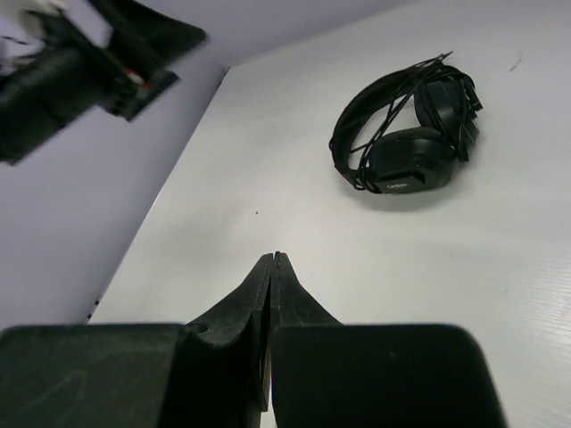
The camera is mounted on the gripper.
distance from camera to pixel <508, 94>: 38 centimeters
Euclidean pixel <530, 244>–pixel <310, 54>: 54 centimeters
pixel <84, 216> range from camera: 73 centimeters
pixel <4, 292> depth value: 64 centimeters
